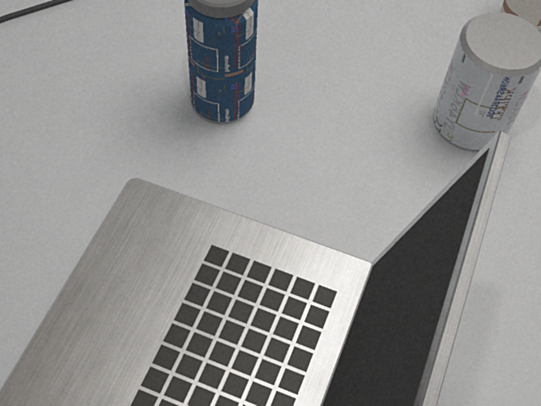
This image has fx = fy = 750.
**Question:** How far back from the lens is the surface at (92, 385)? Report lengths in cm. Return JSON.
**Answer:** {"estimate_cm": 55.8}

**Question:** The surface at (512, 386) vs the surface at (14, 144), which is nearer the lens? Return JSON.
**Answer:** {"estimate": "surface at (512, 386)"}

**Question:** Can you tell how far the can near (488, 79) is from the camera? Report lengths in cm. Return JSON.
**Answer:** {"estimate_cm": 62.3}

